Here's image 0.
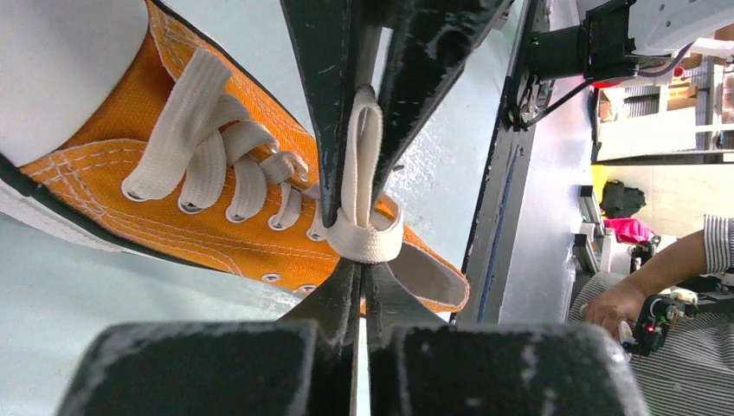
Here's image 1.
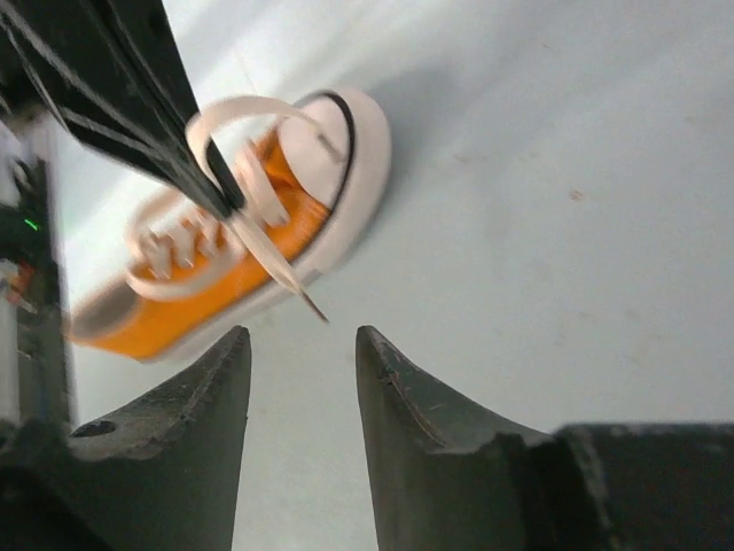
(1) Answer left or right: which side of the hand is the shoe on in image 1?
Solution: Left.
